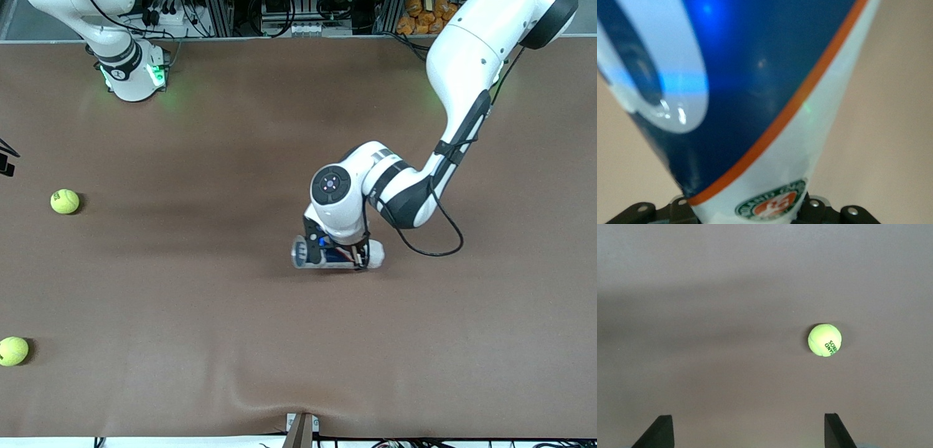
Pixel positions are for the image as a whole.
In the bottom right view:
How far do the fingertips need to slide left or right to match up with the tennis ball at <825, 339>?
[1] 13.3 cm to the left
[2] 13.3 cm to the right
2
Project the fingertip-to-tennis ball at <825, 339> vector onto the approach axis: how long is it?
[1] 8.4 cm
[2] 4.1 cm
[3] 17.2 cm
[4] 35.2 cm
4
